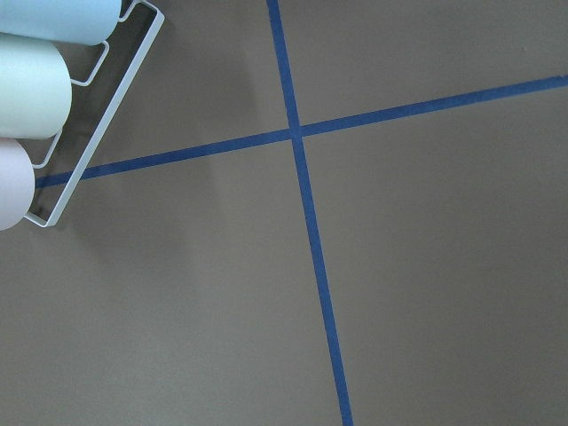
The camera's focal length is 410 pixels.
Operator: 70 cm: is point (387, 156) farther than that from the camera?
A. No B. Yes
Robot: A.
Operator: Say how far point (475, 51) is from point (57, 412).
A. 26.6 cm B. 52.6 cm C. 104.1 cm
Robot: B.
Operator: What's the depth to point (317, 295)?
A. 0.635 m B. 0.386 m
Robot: B.
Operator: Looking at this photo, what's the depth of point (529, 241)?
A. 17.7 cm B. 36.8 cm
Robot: B.
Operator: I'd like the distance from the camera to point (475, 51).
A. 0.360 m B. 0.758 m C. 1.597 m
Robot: A.
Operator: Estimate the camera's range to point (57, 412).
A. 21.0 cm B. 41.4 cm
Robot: B.
